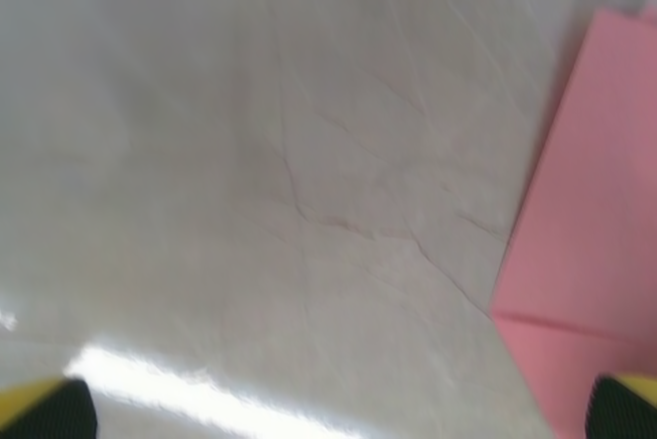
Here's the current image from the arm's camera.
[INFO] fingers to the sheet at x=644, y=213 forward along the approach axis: 9.2 cm
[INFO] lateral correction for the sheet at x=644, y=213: right
